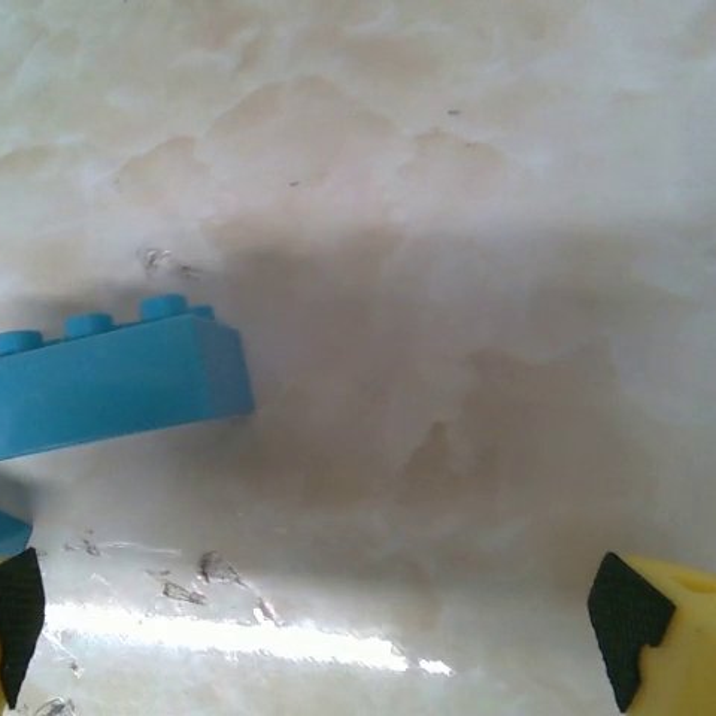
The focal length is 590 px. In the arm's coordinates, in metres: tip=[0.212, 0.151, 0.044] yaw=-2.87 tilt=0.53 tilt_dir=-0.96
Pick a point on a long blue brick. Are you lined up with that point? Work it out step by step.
Long blue brick: pixel (73, 391)
Where the gripper would land: (345, 530)
Gap right in the picture ≈ -0.046 m
Gap up in the picture ≈ 0.030 m
Picture right, in the arm's axes = (cos(yaw), sin(yaw)) = (cos(-2.87), sin(-2.87)) = (-0.963, -0.268)
Picture up, in the arm's axes = (-sin(yaw), cos(yaw)) = (0.268, -0.963)
Move = gap right × picture right + gap up × picture up = -0.046 × (-0.963, -0.268) + 0.030 × (0.268, -0.963) = (0.052, -0.017) m
New position = tip + move = (0.212, 0.151) + (0.052, -0.017) = (0.264, 0.134) m
Distance to move = √(0.052² + (-0.017)²) = 0.055 m
Lined up (within 0.02 m)? 0.055 ≥ 0.02, so no
